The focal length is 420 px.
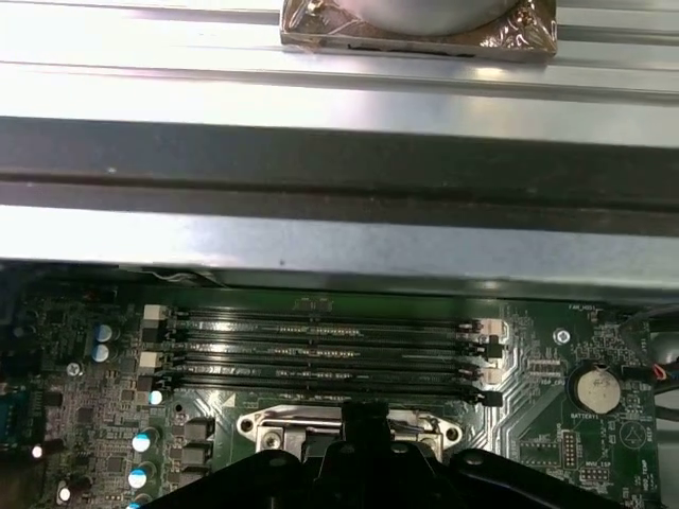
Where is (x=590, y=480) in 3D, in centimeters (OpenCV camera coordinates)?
(11.6, 10.2, 19.1)

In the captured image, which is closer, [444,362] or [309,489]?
[309,489]

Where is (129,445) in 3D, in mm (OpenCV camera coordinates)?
(-94, 85, 190)

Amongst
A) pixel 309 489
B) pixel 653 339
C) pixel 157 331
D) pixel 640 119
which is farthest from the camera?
pixel 640 119

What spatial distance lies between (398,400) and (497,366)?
0.05m

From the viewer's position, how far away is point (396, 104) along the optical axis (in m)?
0.24

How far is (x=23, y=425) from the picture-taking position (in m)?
0.19

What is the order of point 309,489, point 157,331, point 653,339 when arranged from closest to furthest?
point 309,489, point 157,331, point 653,339

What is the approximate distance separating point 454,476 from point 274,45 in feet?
0.78

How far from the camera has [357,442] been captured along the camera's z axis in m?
0.12

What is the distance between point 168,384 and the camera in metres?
0.19

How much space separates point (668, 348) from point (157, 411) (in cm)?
25.5

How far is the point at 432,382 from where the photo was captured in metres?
0.19

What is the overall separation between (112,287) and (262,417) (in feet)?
0.30

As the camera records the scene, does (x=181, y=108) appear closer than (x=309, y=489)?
No

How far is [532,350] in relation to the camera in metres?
0.20

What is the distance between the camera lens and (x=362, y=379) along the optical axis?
0.19 m

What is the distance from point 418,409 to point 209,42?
232 millimetres

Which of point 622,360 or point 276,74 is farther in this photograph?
point 276,74

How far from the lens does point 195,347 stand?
0.19 meters

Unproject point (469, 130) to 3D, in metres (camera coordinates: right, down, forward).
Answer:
(0.076, -0.073, 0.240)

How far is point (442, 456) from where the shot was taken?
18.8 cm
